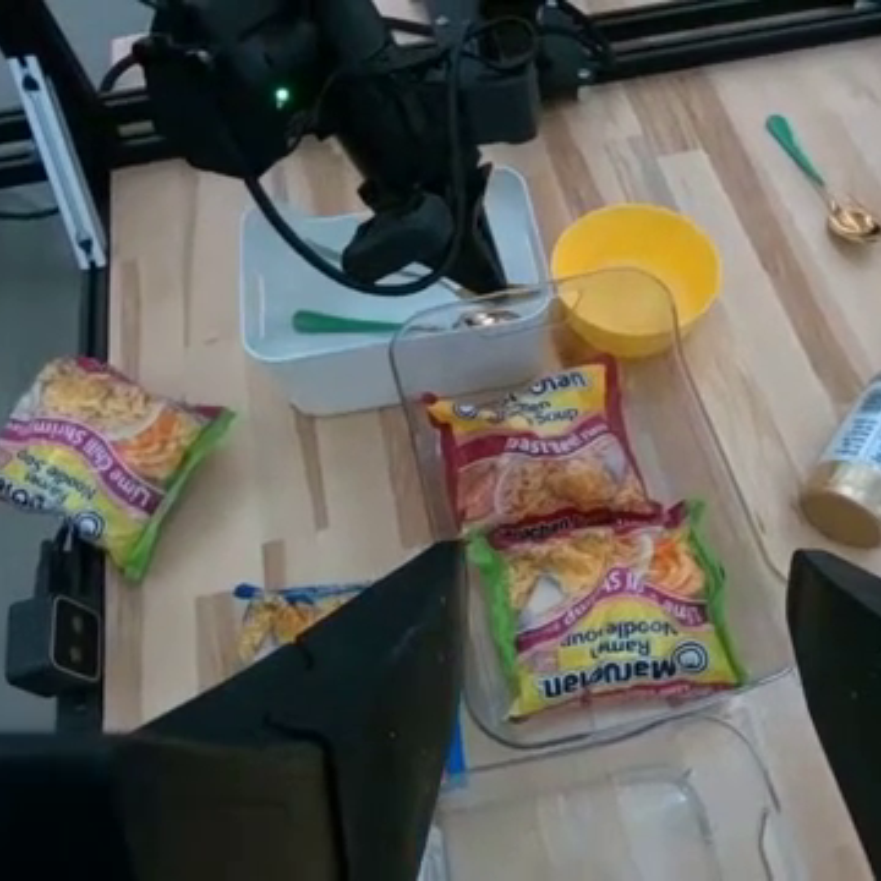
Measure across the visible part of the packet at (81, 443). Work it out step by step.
Real span: about 11.7 cm
Edge pixels: (15, 409), (176, 492)
Apparent span = sqrt((176 - 15)^2 + (492 - 409)^2) = 181 px
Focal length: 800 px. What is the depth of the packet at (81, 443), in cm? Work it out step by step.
Distance = focal length * real span / apparent span = 800 * 11.7 / 181 = 51.7 cm
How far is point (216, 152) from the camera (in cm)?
35.8
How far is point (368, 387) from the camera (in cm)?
52.6
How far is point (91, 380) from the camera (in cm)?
50.2
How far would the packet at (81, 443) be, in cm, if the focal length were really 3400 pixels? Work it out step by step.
Distance = focal length * real span / apparent span = 3400 * 11.7 / 181 = 219.8 cm
